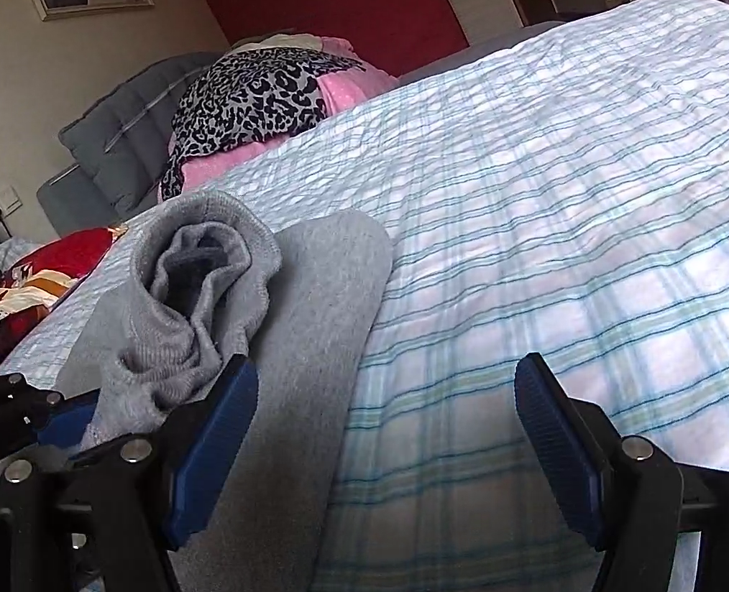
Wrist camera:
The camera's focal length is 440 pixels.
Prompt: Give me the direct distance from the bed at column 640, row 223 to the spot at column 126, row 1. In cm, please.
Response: Roughly 293.2 centimeters.

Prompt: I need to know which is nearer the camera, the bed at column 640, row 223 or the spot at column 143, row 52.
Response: The bed at column 640, row 223, by the look of it.

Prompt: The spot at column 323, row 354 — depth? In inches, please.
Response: About 7.5 inches.

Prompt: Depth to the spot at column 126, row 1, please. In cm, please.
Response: The depth is 194.9 centimeters.

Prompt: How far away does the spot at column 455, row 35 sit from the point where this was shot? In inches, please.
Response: About 116.7 inches from the camera.

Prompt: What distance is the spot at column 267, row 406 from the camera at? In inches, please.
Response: The spot at column 267, row 406 sits about 6.8 inches away.

